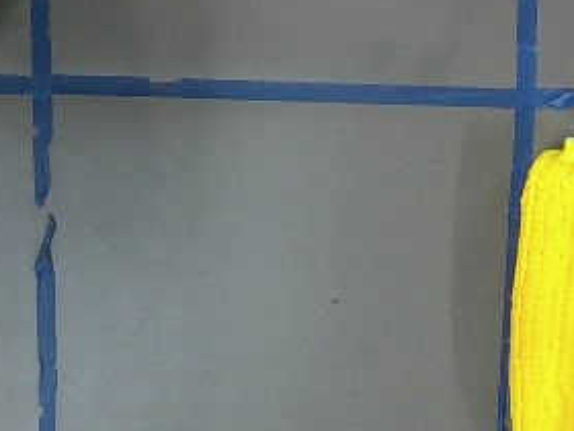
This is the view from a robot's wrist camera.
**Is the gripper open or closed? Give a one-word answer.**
Unclear

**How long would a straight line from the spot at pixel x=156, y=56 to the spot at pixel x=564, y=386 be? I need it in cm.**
25.5 centimetres.

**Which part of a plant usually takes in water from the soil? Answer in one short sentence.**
The roots usually take in water from the soil.

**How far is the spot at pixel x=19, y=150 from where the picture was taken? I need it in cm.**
50.2 centimetres.

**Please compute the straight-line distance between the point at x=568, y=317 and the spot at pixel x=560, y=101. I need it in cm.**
10.5 centimetres.

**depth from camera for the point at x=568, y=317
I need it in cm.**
43.6 centimetres.

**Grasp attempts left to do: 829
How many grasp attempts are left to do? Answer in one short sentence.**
There are 829 grasp attempts left to do.

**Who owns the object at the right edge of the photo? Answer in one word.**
Unknown

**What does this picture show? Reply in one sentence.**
A grey surface is marked with crossing strips of blue tape, and a bright yellow object with a ribbed, knitted look is partly in view at the right edge.

